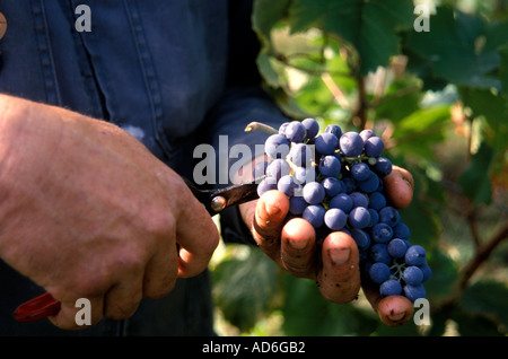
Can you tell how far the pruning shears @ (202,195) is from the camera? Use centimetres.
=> approx. 45.2 centimetres
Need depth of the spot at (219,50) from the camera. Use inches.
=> approx. 22.2 inches
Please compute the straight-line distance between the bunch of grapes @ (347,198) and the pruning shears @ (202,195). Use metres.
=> approx. 0.090 metres
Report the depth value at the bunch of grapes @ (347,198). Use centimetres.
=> approx. 41.9 centimetres
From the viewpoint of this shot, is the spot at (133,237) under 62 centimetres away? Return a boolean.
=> true
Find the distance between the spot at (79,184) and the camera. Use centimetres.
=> approx. 37.1 centimetres
